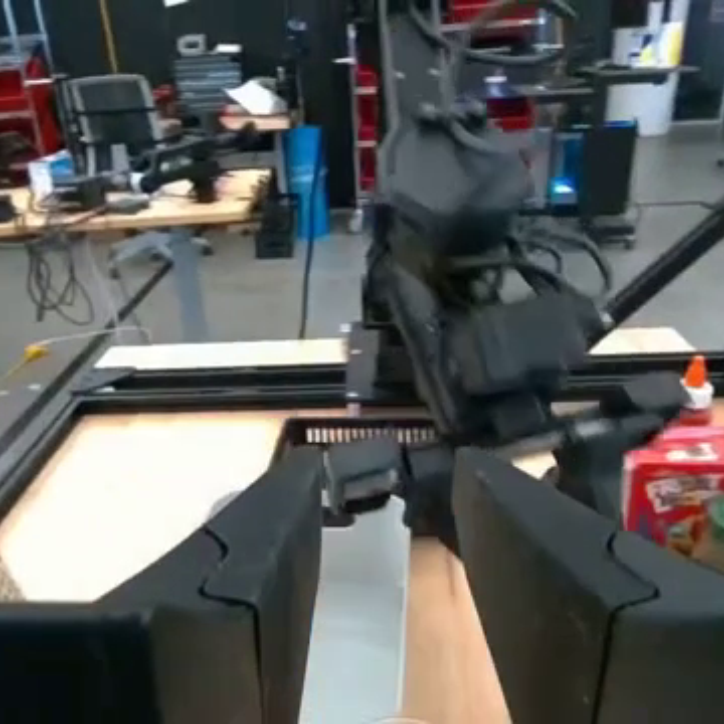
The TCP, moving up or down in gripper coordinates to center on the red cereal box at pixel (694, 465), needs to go 11.7 centimetres down.
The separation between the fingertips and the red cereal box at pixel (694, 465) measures 31.5 centimetres.
